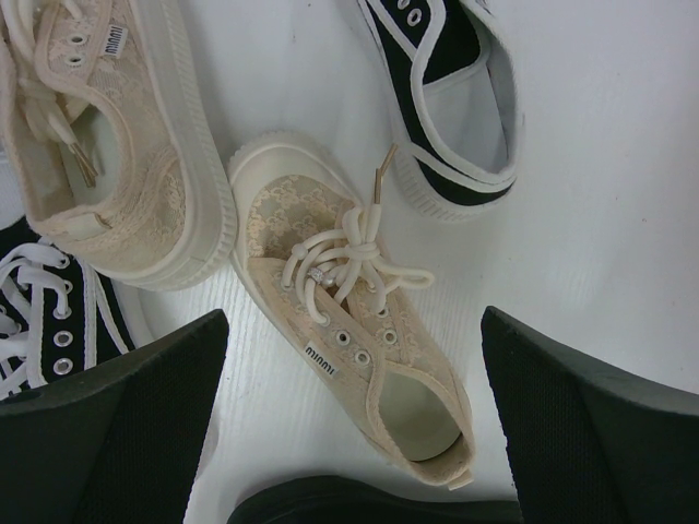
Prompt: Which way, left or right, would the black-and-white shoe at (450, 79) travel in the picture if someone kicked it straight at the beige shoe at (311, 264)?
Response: left

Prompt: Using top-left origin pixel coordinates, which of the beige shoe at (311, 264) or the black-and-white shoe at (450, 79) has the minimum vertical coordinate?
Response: the black-and-white shoe

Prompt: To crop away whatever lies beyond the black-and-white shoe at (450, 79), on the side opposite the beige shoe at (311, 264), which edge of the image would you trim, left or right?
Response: right

